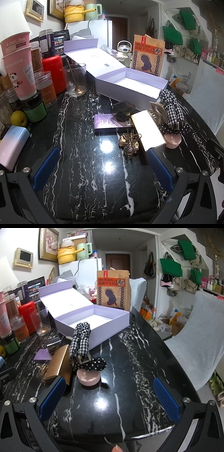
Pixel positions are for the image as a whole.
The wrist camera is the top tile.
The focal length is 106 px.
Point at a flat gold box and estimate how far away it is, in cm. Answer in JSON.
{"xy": [147, 130], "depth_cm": 19.7}
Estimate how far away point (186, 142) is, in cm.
20.8
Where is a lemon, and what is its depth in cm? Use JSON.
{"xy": [18, 118], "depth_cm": 22.6}
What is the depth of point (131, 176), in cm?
16.6
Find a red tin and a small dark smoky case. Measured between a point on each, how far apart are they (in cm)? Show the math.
Red tin: pixel (53, 73), depth: about 33.4 cm
Small dark smoky case: pixel (122, 109), depth: about 23.4 cm
Offset in the image plane: about 26.4 cm
Depth offset = 33.4 - 23.4 = 10.0 cm
Straight-line distance = sqrt(offset in the image plane^2 + depth offset^2) = sqrt(26.4^2 + 10.0^2) = 28.2 cm
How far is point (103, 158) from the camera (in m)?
0.20
